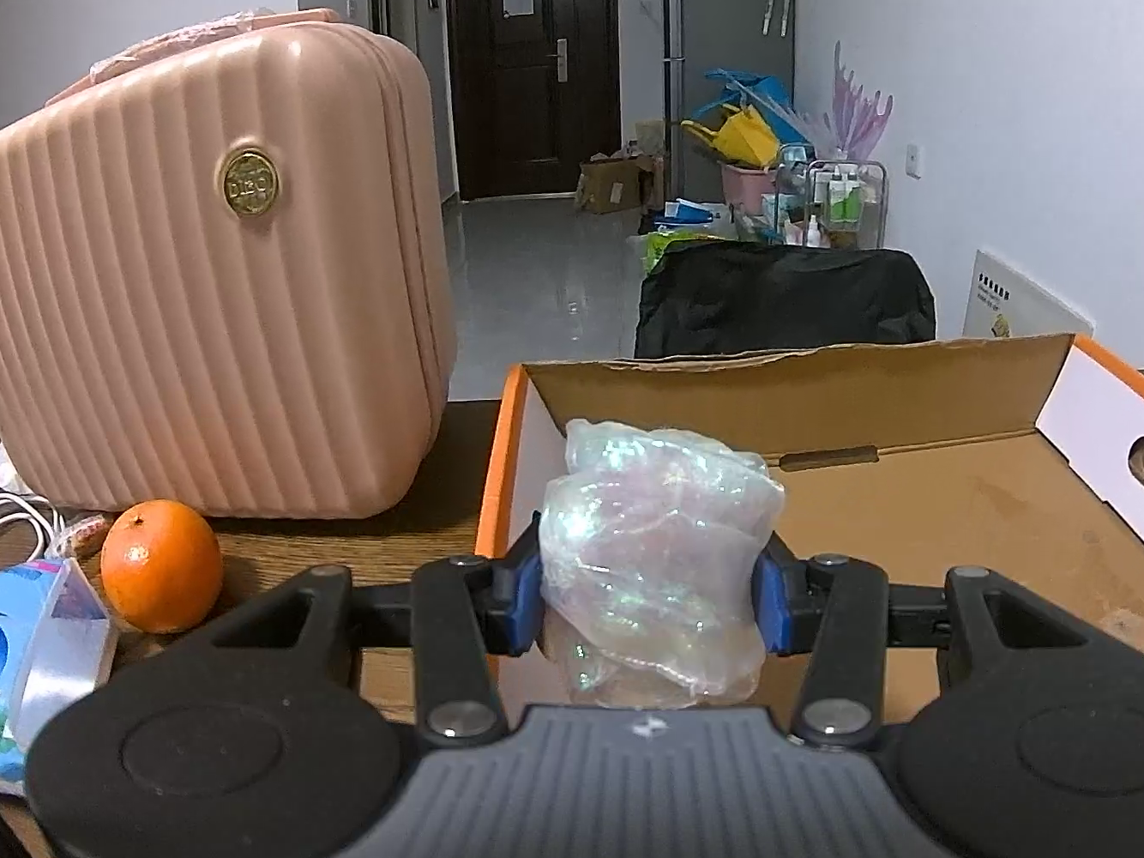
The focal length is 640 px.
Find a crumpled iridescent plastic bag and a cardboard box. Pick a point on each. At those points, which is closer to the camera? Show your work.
Crumpled iridescent plastic bag: pixel (656, 556), depth ≈ 11.4 cm
Cardboard box: pixel (956, 513), depth ≈ 29.8 cm
Compare the depths: 11.4 < 29.8
Closer: crumpled iridescent plastic bag
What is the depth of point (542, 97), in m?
4.147
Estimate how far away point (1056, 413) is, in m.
0.338
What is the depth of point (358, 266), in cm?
23.3
